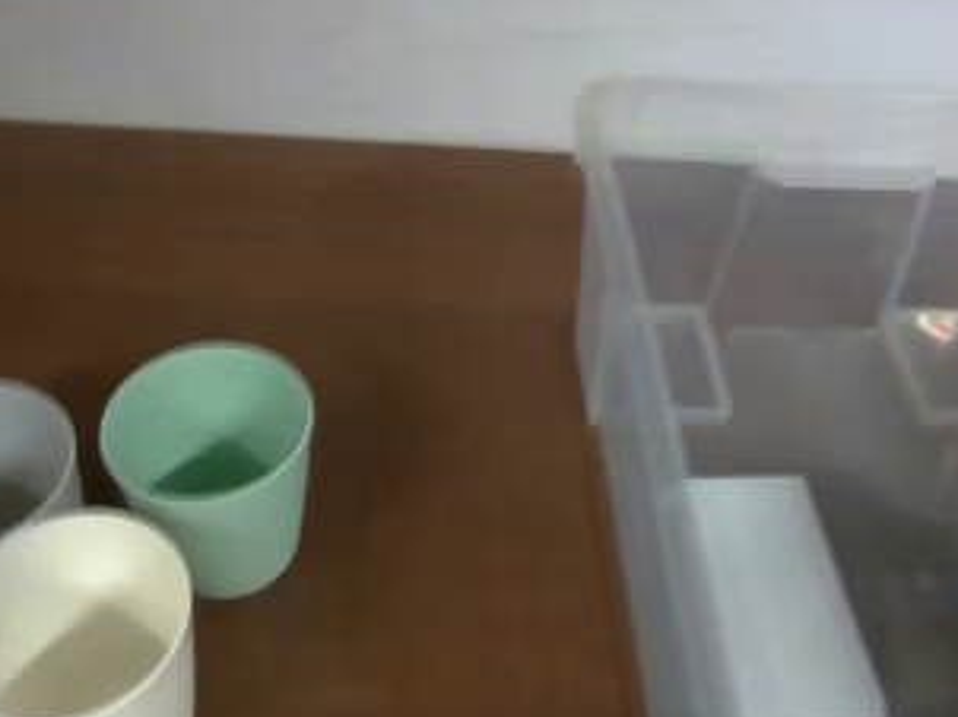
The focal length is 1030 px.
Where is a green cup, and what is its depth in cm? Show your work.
Pixel: (207, 420)
Opposite edges: (207, 344), (207, 594)
Span in the image = 594 - 344 = 250 px
True span ≈ 9.9 cm
Depth = focal length * true span / span in the image = 1030 * 9.9 / 250 = 40.8 cm
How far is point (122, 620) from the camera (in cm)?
38.1
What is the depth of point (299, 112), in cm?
63.9
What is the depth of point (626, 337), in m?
0.360
